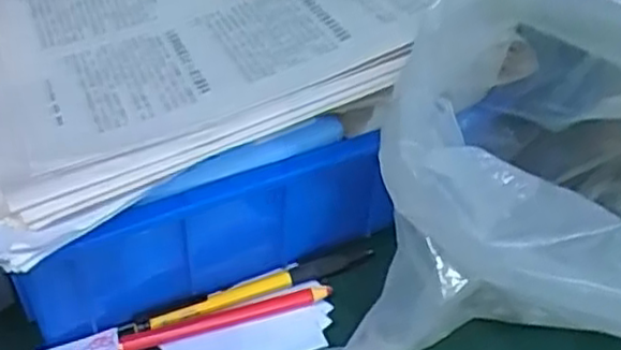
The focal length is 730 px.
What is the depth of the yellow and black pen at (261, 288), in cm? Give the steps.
Edges: (118, 330), (369, 251)
True size across the view ≈ 14.5 cm
Apparent size = √((369 − 118)² + (330 − 251)²) = 263 px
Distance from the camera = focal length × true size / apparent size = 730 × 14.5 / 263 = 40.2 cm
